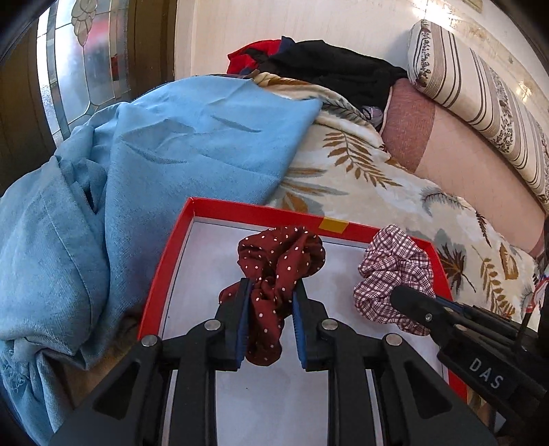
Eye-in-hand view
**Give the depth of the point at (431, 232) relative to the camera. Round it.**
25 cm

**Where in the image do you see the tray, and how far from the camera (in centimetres)?**
(261, 210), 17 cm

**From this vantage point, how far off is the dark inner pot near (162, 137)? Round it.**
I can't tell, because I don't see any dark inner pot.

**Tell me which of the point at (187, 92) and the cloth near (137, 178) is more distant from the lens.**
the point at (187, 92)

